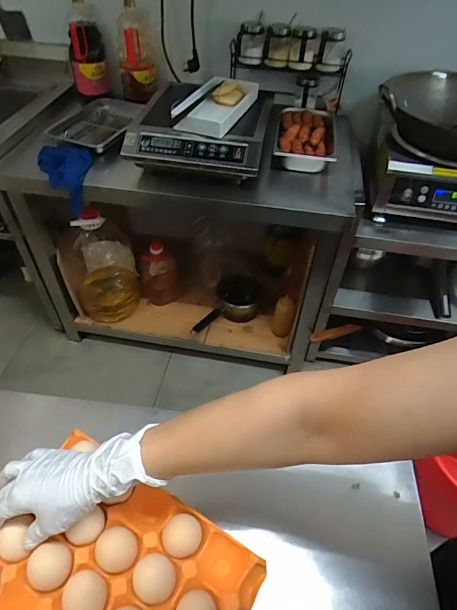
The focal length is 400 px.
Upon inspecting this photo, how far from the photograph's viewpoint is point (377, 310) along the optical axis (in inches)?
51.79

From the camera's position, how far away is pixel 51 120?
138.1 centimetres

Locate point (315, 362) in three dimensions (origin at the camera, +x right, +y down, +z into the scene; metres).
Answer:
(0.339, 0.225, 1.549)

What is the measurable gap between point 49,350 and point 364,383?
148.7 centimetres

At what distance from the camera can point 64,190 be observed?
1.04 meters

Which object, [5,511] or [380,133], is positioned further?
[380,133]

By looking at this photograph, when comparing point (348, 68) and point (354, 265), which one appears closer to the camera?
point (348, 68)

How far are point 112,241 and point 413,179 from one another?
0.95 m

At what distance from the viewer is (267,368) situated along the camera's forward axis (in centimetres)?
153.0

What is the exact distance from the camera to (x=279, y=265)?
5.442 feet

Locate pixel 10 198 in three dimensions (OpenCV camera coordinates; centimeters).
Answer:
(-62.8, -30.6, 115.0)

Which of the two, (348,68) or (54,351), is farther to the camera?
(54,351)

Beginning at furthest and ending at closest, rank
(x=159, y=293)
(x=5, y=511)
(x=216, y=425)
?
(x=159, y=293) > (x=5, y=511) > (x=216, y=425)

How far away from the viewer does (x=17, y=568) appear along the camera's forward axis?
15.87 inches

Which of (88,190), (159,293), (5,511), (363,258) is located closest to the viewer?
(5,511)

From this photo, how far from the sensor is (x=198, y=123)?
953mm

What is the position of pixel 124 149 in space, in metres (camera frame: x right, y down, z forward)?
(-0.257, -0.386, 0.990)

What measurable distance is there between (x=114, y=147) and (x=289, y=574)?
3.328 ft

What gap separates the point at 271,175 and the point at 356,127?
1.762 ft

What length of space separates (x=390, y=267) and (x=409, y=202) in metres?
0.37

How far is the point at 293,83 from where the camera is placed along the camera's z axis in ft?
4.16

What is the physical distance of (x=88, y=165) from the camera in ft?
3.59

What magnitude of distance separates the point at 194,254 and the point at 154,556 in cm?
122.3
